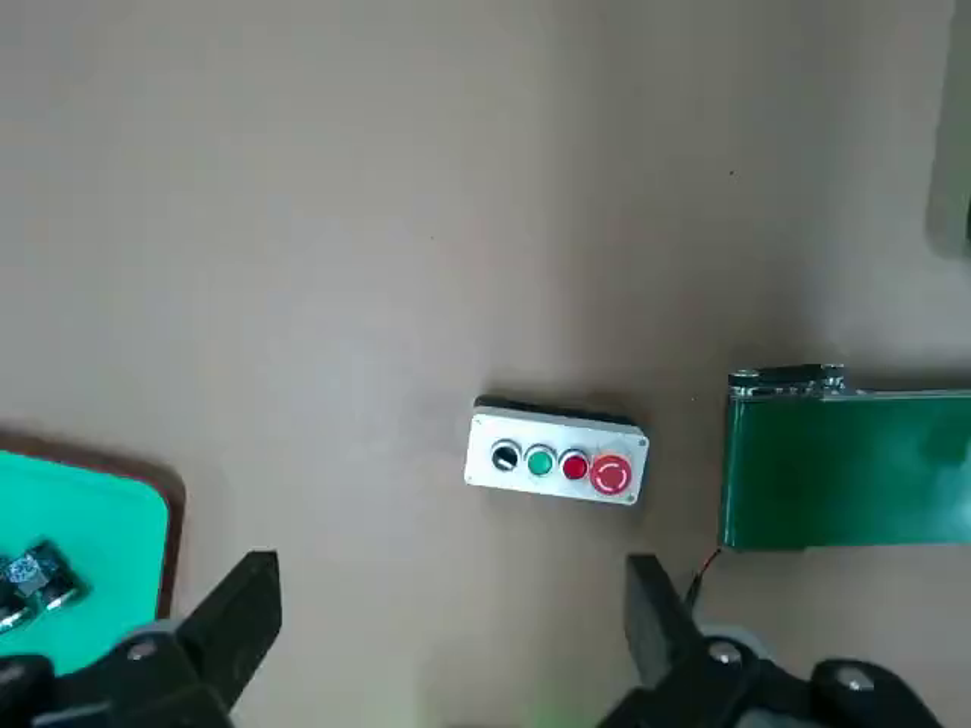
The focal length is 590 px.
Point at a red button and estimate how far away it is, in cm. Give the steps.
Pixel: (612, 470)
Edges: (590, 475), (631, 475)
Apparent size = 631 - 590 = 41 px
Actual size ≈ 3.8 cm
Depth = focal length × actual size / apparent size = 590 × 3.8 / 41 = 54.7 cm
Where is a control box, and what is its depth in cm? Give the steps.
Pixel: (548, 451)
Edges: (469, 439), (645, 462)
Apparent size = √((645 - 469)² + (462 - 439)²) = 177 px
Actual size ≈ 16.9 cm
Depth = focal length × actual size / apparent size = 590 × 16.9 / 177 = 56.3 cm
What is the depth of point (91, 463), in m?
0.637
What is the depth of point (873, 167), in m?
0.571
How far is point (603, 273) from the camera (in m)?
0.594
